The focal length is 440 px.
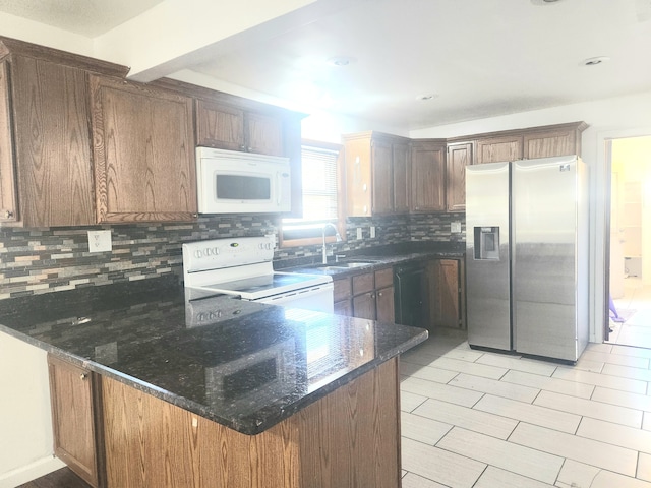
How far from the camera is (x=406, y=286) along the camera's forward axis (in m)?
4.22

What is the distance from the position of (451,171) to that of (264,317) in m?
3.53

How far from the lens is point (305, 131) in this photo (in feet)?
13.0

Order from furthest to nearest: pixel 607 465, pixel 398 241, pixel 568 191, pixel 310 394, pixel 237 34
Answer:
pixel 398 241, pixel 568 191, pixel 607 465, pixel 237 34, pixel 310 394

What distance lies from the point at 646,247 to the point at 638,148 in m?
1.62

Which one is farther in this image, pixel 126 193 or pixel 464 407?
pixel 464 407

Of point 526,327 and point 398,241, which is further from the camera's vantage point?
point 398,241

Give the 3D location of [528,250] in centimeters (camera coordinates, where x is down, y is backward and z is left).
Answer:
(6, -388, -179)

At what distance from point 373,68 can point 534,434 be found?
2576mm

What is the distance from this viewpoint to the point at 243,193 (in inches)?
114

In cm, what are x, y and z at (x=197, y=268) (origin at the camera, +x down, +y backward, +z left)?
(16, -284, 82)

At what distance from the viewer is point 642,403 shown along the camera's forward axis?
9.79 feet

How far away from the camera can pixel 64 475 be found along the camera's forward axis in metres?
2.33

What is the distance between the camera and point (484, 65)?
3.09 meters

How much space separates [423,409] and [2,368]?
2.48m

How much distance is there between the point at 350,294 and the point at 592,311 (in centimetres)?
260

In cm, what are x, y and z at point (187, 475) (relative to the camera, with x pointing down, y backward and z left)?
(76, -144, 45)

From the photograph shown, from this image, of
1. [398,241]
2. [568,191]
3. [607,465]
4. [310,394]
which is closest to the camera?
[310,394]

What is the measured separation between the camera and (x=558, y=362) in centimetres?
384

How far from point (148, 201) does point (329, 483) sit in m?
1.79

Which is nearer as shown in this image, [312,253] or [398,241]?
[312,253]

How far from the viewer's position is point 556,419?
279 centimetres

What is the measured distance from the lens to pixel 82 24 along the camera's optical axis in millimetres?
2322
